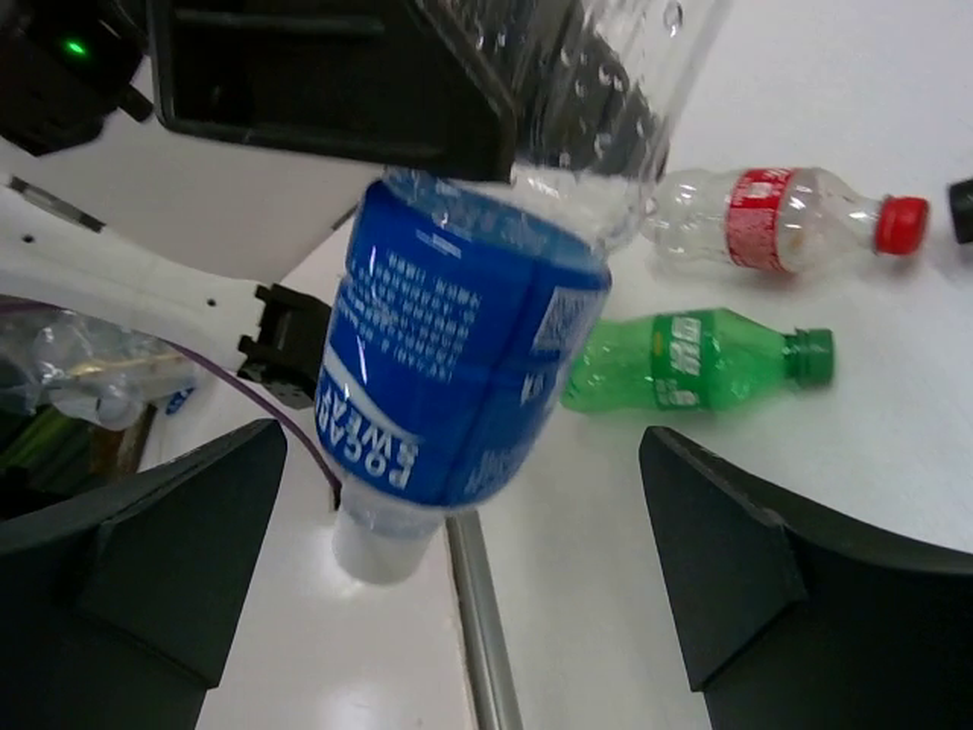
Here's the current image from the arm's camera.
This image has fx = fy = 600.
1. Printing this photo line by line beginning at the top, would the red-labelled bottle seen at [776, 212] start printing earlier than the green bottle seen at [694, 358]?
[1] no
[2] yes
2
2. If the gripper must move toward the green bottle seen at [694, 358], should it shift right or left in the camera image?
[1] right
[2] left
1
3. Should an alarm that triggers when the green bottle seen at [694, 358] is left of the gripper in the camera view stay silent?
[1] no
[2] yes
2
